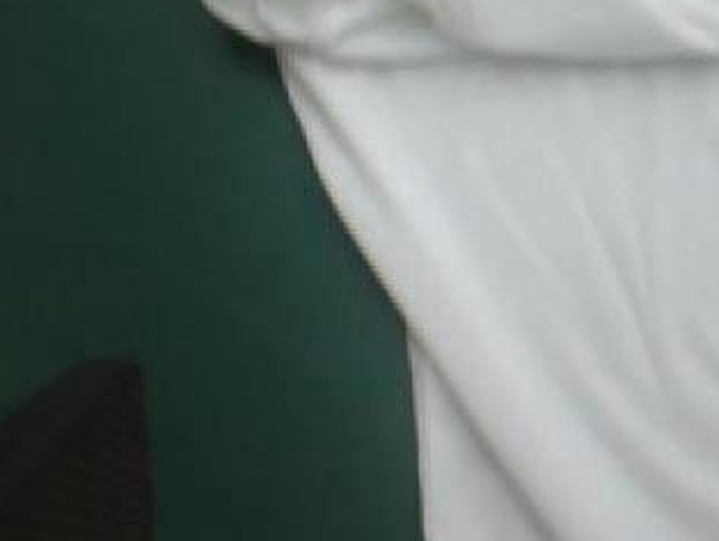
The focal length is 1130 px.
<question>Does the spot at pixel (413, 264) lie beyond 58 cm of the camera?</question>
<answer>nope</answer>
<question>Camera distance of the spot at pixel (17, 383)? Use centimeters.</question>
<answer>46.0</answer>
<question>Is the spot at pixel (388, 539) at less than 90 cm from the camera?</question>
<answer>yep</answer>
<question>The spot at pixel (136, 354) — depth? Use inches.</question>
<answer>18.0</answer>
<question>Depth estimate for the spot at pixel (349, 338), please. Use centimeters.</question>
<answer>44.7</answer>
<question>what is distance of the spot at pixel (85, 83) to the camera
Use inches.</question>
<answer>19.5</answer>
